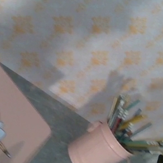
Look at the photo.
Input: Point (115, 50) closer than 100 cm to the lens?
Output: yes
Input: Straight-line distance, point (73, 14) to point (115, 50), in centimeters?
Output: 15.7 cm
Input: What is the distance between point (35, 36) and point (4, 155), measured point to point, in centimeters?
Output: 35.5 cm
Input: Estimate how far from the lens point (162, 52) is. (Unit: centimeters)
Output: 64.1 cm
